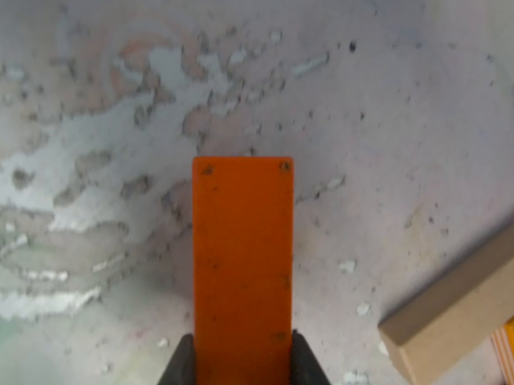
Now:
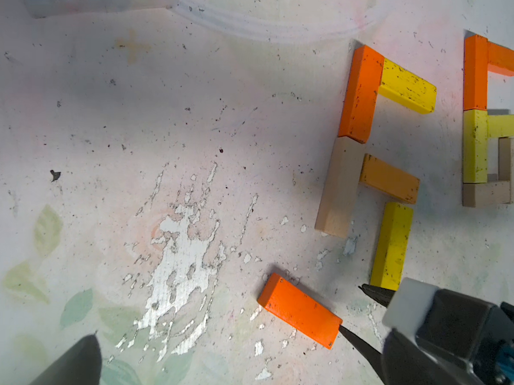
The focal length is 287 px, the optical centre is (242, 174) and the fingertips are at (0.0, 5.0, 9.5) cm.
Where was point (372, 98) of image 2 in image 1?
out of view
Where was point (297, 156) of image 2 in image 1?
[447, 187]
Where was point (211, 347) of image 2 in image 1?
[58, 354]
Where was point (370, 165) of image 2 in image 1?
out of view
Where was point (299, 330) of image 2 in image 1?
out of view
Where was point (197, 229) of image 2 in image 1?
[208, 128]
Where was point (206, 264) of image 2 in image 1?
[173, 202]
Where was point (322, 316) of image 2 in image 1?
out of view
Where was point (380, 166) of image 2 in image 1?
out of view
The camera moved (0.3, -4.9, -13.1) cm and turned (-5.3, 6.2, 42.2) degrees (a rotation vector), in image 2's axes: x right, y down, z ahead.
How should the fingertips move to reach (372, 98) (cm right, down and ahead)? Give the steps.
Same point in image 1: out of view, so can't triangulate
Depth by eye ≈ 28.9 cm
Right of the camera ≈ 13.1 cm
Down from the camera ≈ -7.1 cm
Offset = (right, down, depth) − fingertips = (13.1, -7.1, 28.9) − (0.0, 5.0, 9.5) = (13.1, -12.1, 19.4) cm
Would closing now pinch that exact spot? no
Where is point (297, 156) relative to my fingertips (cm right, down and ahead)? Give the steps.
Same point in image 1: (447, 187)
Lens distortion: small
Corrected for the turn = (447, 187) rotated by (5.3, -6.2, -42.2) degrees = (359, 38)
Parallax in y = 38 − 156 = -118 px
Pixels from centre = 38 − 174 = -136 px
Depth = (focal length × move down − pixels from centre × move ahead) / parallax = (287 × (-4.9) − (-136) × (-13.1)) / (-118) = (-1406.3 − 1781.6) / (-118) = -3187.9 / (-118) = 27.0 cm
Right of the camera ≈ 5.2 cm
Down from the camera ≈ -1.5 cm
Offset = (right, down, depth) − fingertips = (5.2, -1.5, 27.0) − (0.0, 5.0, 9.5) = (5.2, -6.5, 17.5) cm
Would closing now pinch that exact spot? no
